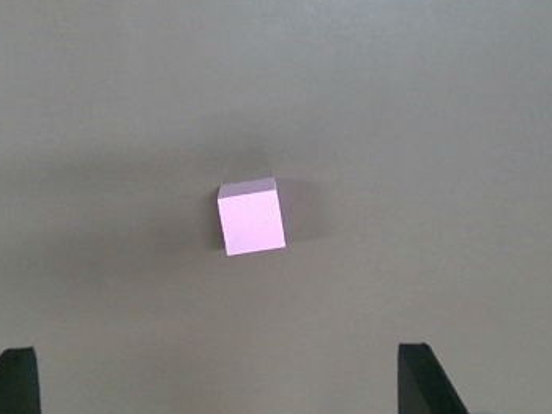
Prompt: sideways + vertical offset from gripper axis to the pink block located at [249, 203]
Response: 6 millimeters to the right / 61 millimeters down

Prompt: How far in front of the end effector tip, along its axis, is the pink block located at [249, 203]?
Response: 441 millimeters

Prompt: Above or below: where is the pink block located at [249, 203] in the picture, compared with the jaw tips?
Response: above

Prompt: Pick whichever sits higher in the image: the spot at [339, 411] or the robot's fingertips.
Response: the robot's fingertips

